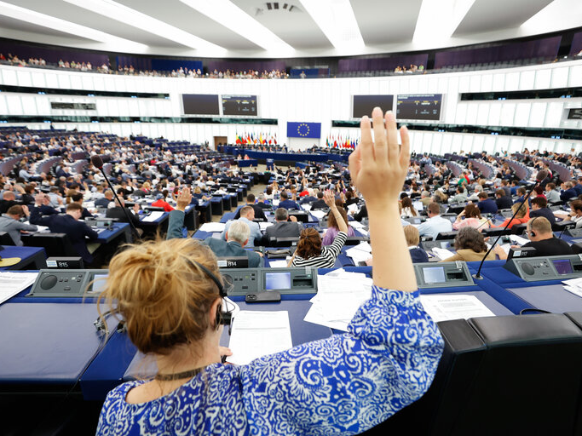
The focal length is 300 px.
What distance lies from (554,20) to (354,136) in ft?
40.0

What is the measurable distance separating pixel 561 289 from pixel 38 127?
91.6 ft

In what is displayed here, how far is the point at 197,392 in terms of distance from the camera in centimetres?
62

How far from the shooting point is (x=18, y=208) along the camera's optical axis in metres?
4.21

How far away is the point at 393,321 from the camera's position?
58cm

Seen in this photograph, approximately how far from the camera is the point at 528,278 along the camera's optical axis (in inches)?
74.0

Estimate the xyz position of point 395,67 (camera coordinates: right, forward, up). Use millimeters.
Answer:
(8055, 22770, 11567)

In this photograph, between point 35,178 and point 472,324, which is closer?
point 472,324

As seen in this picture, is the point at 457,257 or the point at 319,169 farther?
the point at 319,169

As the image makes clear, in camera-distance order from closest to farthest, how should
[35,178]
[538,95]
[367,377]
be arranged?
[367,377]
[35,178]
[538,95]

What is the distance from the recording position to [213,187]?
35.3ft

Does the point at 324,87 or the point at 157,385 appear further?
the point at 324,87

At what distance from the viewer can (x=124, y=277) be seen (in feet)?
1.94

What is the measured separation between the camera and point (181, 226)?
6.04 feet

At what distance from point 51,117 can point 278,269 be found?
88.2 ft

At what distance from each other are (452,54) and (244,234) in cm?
2342

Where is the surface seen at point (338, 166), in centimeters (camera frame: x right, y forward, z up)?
(264, 1636, 285)

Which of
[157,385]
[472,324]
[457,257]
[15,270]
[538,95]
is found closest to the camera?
[157,385]

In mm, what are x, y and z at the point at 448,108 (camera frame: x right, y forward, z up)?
(10256, 19308, 7128)

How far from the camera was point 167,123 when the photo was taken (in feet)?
84.1

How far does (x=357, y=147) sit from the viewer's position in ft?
2.10

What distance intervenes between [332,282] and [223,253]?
3.95ft

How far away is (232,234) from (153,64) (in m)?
29.6
